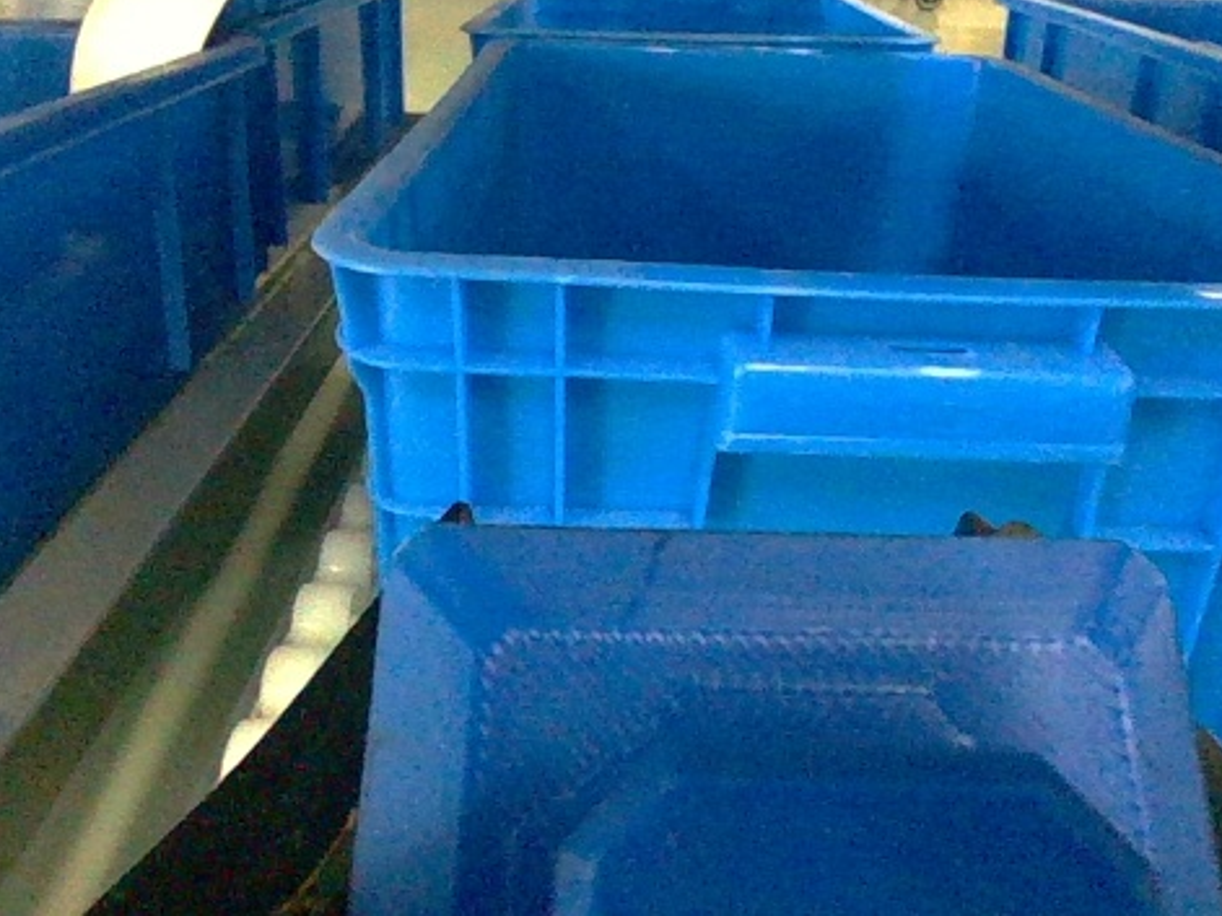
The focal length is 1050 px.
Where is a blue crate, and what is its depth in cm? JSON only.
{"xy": [714, 722], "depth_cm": 6.0}
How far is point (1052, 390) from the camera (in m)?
0.258
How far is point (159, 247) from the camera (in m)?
0.512
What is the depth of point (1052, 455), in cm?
26.2
